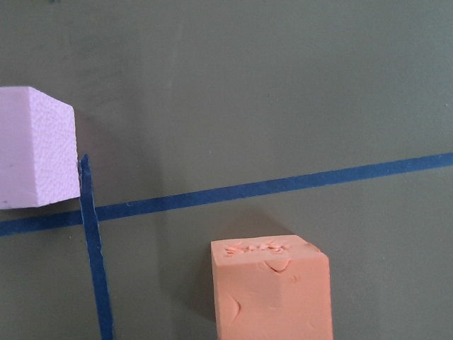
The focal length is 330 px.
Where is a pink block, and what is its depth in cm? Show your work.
Position in the image: (38, 149)
Edges: (39, 91), (39, 205)
Size in pixels = 205 - 91 = 114 px
Physical size ~ 5.9 cm
Depth = focal length * physical size / size in pixels = 330 * 5.9 / 114 = 17.1 cm
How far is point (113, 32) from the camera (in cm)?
22.3
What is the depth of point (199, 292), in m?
0.231
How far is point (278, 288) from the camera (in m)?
0.175
